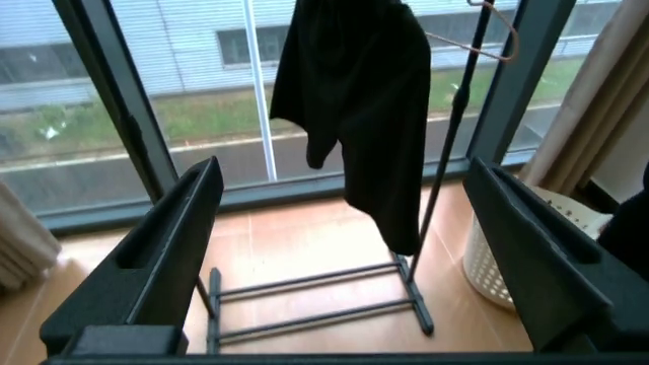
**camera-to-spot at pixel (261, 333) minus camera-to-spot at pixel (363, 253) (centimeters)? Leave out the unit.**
-24.0

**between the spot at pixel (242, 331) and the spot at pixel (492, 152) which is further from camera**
spot at pixel (492, 152)

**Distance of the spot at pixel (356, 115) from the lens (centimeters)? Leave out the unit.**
75.1

